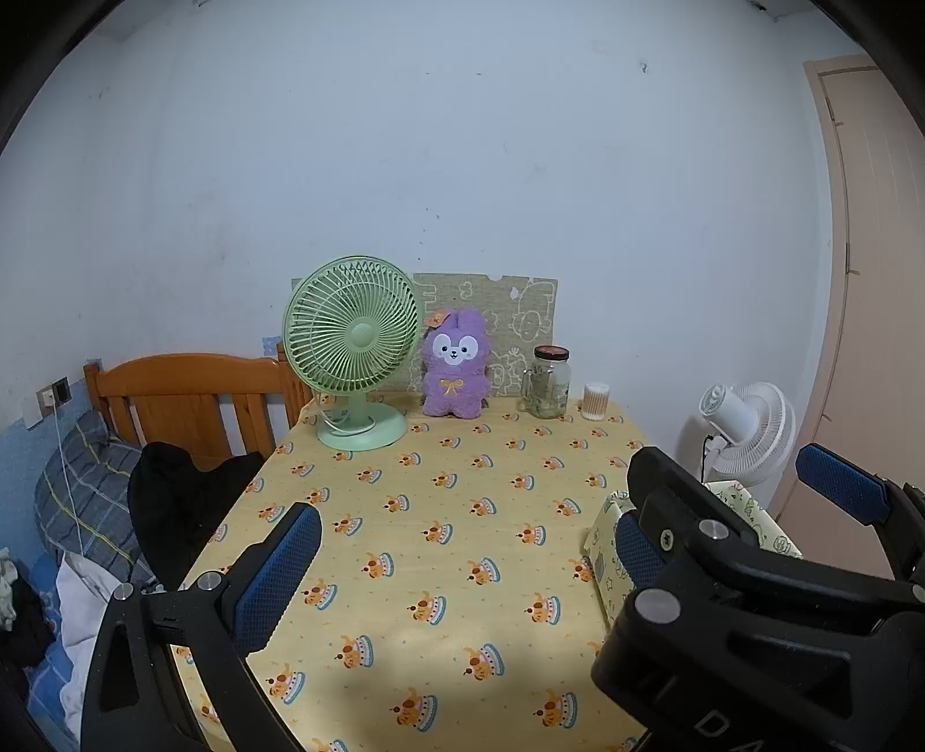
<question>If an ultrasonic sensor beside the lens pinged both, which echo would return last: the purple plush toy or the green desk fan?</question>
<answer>the purple plush toy</answer>
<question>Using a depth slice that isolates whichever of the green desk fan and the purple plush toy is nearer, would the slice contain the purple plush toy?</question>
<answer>no</answer>
